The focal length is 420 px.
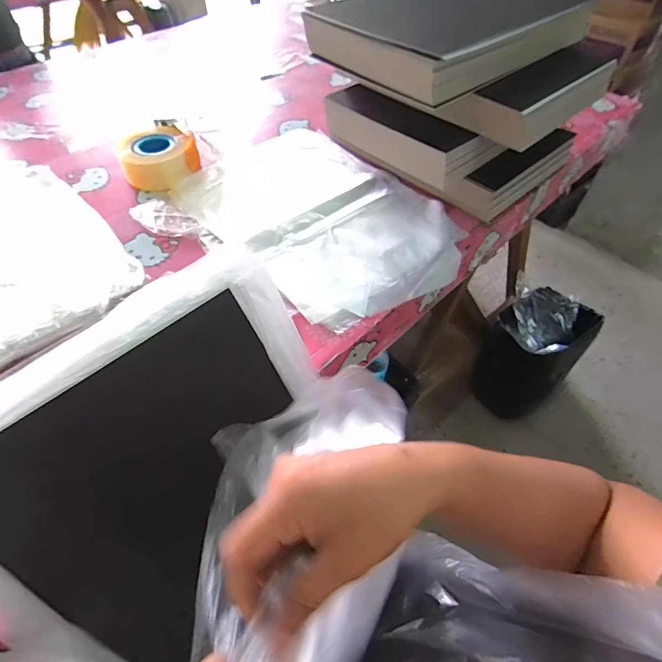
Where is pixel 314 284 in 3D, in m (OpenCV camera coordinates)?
(-0.024, -0.065, 0.585)

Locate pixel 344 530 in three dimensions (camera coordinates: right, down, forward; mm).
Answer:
(6, 93, 195)

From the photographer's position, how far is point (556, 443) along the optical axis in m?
1.336

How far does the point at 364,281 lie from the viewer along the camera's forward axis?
59.4cm

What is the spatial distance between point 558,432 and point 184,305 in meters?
1.349

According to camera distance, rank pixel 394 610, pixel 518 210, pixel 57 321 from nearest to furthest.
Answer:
pixel 394 610 < pixel 57 321 < pixel 518 210

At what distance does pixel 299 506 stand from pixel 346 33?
62.0 cm

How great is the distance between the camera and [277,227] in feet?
2.140

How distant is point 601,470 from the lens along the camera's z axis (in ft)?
4.326

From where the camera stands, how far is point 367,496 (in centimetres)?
20.2

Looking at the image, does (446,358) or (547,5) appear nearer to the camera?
(547,5)

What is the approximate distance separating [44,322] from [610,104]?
1.154 meters

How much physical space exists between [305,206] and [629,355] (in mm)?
1401

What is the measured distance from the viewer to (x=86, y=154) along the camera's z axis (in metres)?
0.815

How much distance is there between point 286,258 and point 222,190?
20.5 cm

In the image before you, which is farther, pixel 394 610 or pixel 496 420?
pixel 496 420

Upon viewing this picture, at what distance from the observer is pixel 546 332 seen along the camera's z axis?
4.021ft

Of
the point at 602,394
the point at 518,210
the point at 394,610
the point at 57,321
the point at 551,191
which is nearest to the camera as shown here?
the point at 394,610

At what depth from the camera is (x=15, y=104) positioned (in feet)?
3.102

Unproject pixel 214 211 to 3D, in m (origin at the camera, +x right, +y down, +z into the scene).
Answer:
(-0.190, -0.195, 0.682)

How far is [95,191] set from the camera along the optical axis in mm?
722

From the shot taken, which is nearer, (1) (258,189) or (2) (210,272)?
(2) (210,272)

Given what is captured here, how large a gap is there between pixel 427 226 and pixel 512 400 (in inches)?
36.24
